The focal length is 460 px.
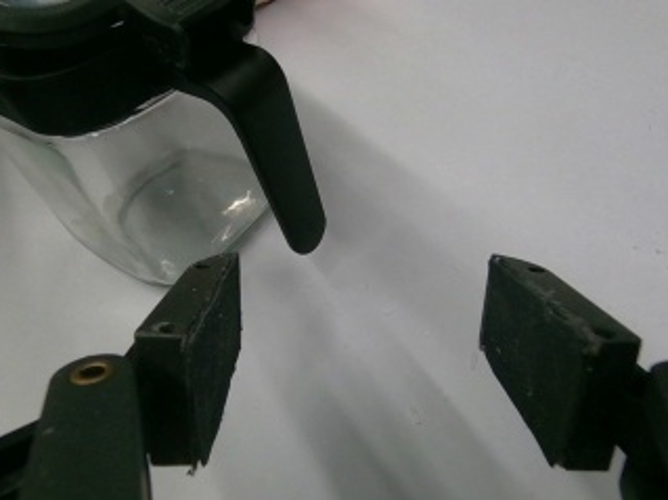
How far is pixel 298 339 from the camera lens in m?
0.139

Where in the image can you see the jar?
(135,189)

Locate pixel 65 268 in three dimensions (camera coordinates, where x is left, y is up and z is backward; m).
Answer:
(0.102, -0.007, -0.168)

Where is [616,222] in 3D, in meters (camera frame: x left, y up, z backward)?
(-0.095, 0.009, -0.156)

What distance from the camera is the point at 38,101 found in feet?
0.315

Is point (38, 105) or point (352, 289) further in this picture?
point (352, 289)

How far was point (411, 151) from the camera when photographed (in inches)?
7.51

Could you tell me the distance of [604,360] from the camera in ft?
0.210

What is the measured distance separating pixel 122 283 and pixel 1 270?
0.055m

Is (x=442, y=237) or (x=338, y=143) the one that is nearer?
(x=442, y=237)

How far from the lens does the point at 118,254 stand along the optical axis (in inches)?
6.43

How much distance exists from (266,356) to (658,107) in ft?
0.617

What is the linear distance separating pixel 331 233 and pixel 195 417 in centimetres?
10.8

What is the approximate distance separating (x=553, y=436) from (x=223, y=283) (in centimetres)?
5.9

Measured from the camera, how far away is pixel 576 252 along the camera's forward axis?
0.150m

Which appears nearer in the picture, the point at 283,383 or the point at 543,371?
the point at 543,371

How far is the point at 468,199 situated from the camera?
6.67 inches

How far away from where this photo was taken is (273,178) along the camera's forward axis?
0.374 feet
